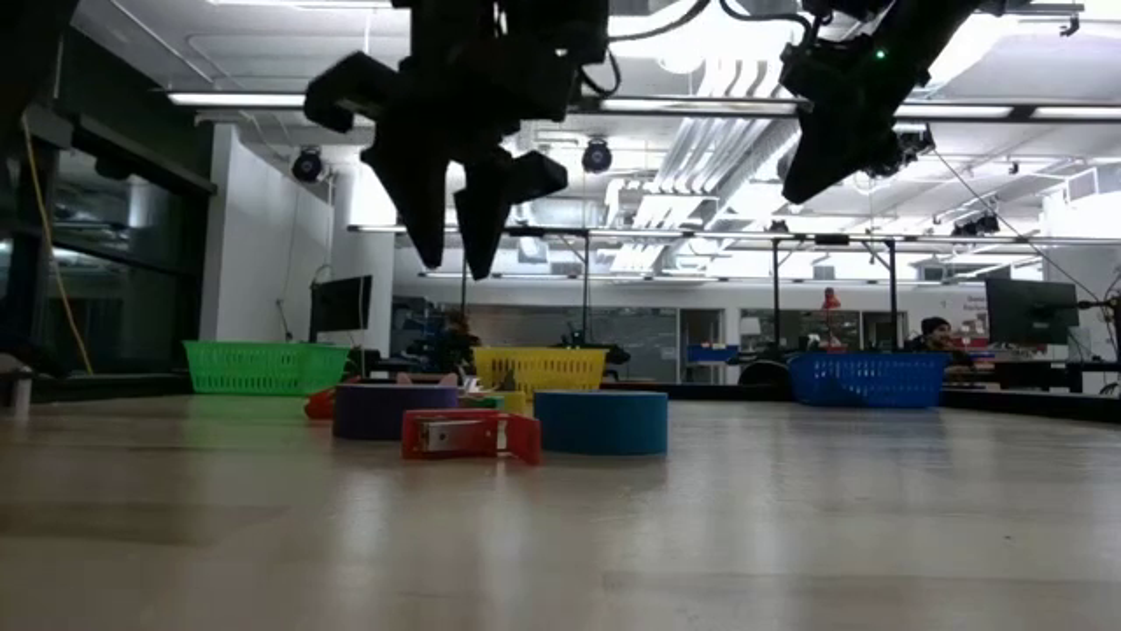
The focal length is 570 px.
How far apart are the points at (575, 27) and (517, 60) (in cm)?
8.8
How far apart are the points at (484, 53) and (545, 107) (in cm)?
4.6
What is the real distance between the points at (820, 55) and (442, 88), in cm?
35.3
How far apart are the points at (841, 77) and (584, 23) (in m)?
0.21
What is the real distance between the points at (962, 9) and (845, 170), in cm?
14.4
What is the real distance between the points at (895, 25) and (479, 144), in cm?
36.4
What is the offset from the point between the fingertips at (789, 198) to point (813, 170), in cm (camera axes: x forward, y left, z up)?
-3.6, -0.7, 1.8
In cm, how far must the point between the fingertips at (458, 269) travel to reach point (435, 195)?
4.8
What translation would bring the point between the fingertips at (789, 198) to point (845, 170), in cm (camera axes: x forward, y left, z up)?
-1.9, -4.5, 2.2
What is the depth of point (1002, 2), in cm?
44.1
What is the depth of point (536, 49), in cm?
31.5
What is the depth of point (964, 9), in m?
0.45
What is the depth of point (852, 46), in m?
0.49
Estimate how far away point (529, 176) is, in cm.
38.3
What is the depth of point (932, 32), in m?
0.46
